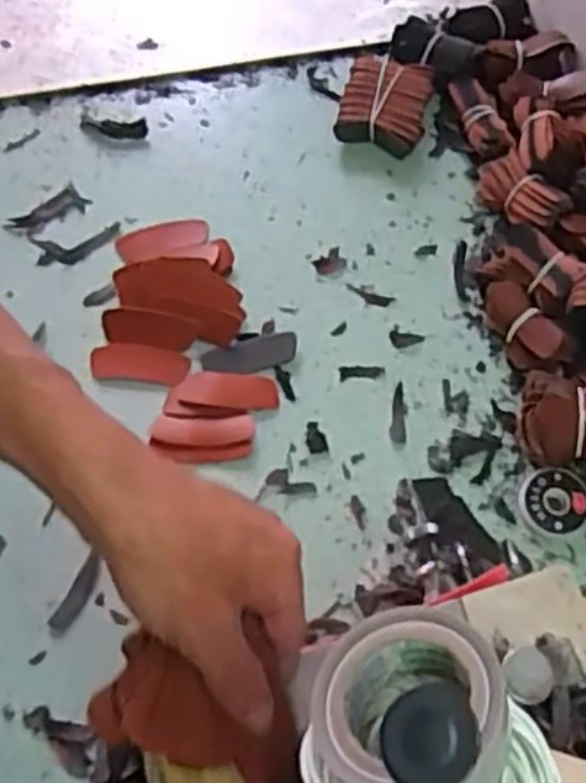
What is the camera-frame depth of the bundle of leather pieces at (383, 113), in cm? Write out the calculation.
Edges: (414, 64), (389, 155)
Physical size parallel to the image plane ~ 8.4 cm
Size in the image = sqrt((414 - 389)**2 + (155 - 64)**2) = 94 px
Focal length ~ 870 px
Depth = focal length * physical size / size in the image = 870 * 8.4 / 94 = 77.7 cm
